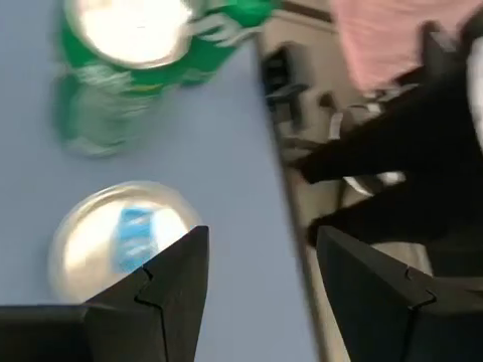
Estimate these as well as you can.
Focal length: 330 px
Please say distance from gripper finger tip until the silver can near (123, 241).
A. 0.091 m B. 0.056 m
B
